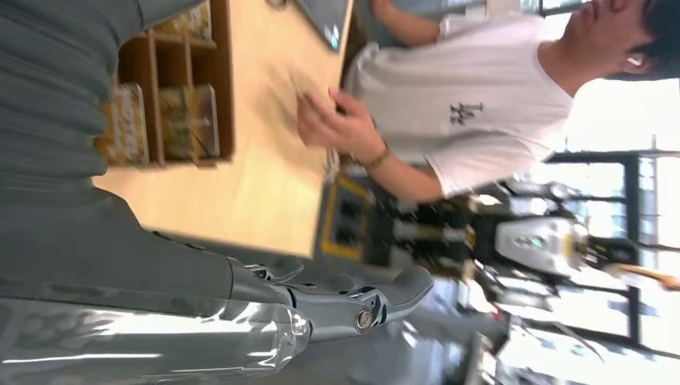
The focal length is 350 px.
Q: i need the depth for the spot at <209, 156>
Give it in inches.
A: 9.5in
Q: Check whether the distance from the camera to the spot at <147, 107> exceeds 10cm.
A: Yes
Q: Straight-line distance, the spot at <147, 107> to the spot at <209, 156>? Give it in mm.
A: 50mm
